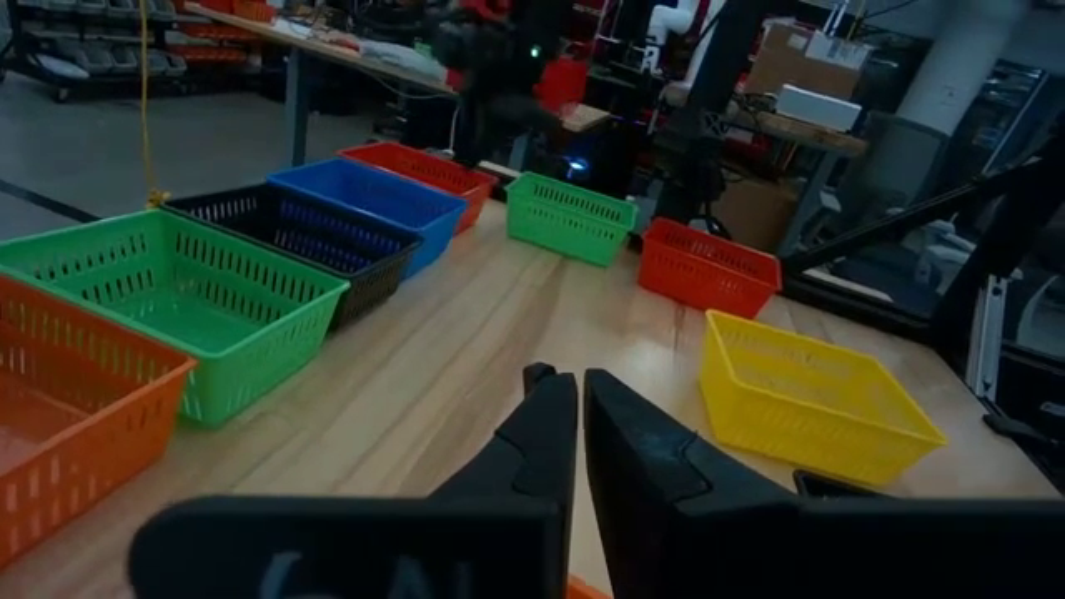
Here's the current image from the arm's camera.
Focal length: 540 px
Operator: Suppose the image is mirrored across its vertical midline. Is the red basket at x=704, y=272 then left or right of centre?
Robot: left
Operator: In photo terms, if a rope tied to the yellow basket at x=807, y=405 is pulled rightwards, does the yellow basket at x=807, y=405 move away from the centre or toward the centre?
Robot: away from the centre
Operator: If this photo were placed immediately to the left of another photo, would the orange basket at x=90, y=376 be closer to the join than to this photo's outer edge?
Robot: no
